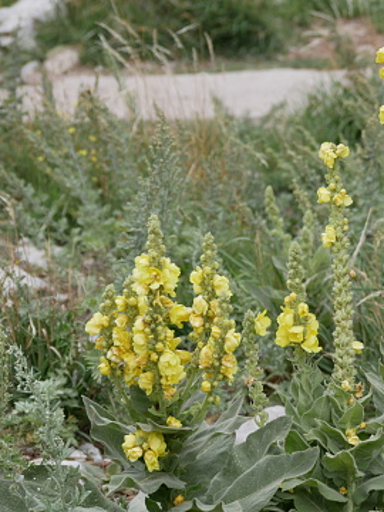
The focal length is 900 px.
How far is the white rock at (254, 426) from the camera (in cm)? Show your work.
Edges: (235, 439), (284, 407)
Real span: about 20.6 cm
Span in pixels = sqrt((284 - 235)^2 + (439 - 407)^2) = 59 px
Depth = focal length * real span / span in pixels = 900 * 20.6 / 59 = 314.2 cm
